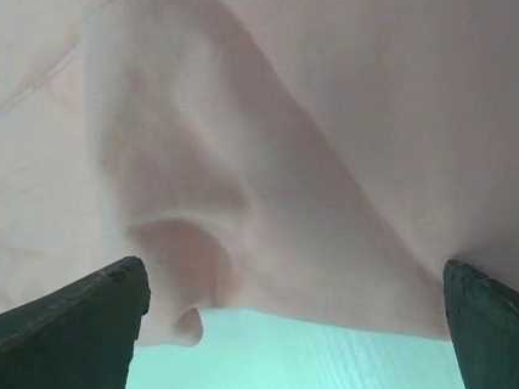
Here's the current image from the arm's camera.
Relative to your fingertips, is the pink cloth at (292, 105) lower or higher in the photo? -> The pink cloth at (292, 105) is higher in the photo.
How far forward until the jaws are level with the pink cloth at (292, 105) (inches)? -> The pink cloth at (292, 105) is 1.1 in ahead.
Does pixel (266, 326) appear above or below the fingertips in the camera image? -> In the camera image, pixel (266, 326) is below the fingertips.
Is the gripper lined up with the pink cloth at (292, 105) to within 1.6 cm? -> nope
